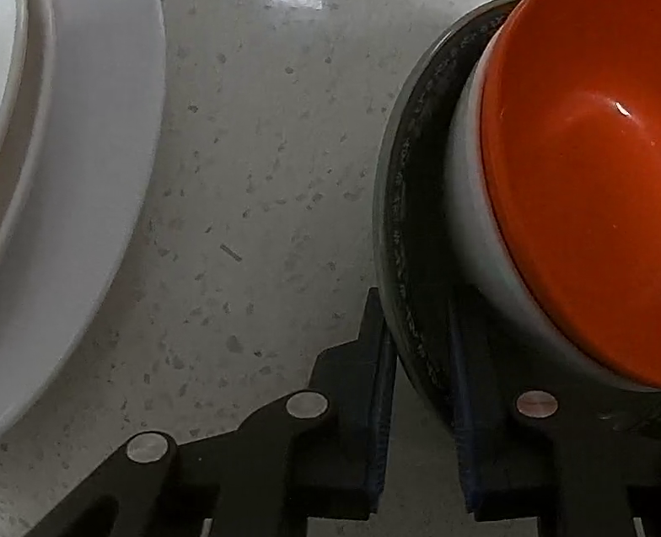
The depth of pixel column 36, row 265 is 0.13 metres.
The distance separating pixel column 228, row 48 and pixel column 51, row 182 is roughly 0.07 metres.
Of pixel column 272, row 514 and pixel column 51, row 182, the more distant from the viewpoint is pixel column 51, row 182.
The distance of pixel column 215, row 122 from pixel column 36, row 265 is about 0.07 metres.
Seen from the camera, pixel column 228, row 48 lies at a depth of 0.16 metres.
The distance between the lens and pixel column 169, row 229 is 0.15 metres.
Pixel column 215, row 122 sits 0.16 metres from the camera.
